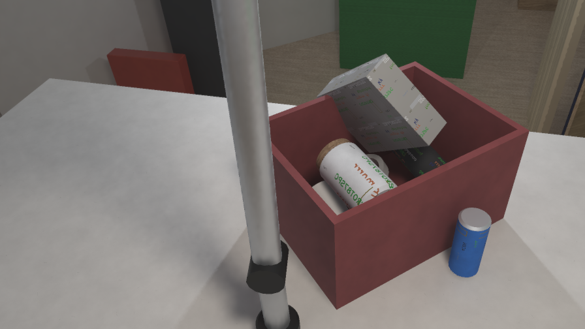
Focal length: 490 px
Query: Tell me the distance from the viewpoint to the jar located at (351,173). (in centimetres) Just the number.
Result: 85.0
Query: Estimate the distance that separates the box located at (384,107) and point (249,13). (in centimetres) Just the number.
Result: 46.1
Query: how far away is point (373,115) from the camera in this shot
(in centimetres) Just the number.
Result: 92.0
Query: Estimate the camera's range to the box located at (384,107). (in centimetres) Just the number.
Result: 86.7
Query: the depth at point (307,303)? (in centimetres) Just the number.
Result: 87.7
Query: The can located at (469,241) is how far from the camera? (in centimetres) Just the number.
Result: 82.8
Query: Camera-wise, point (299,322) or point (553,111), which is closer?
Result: point (299,322)
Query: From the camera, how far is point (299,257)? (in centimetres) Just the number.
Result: 94.7
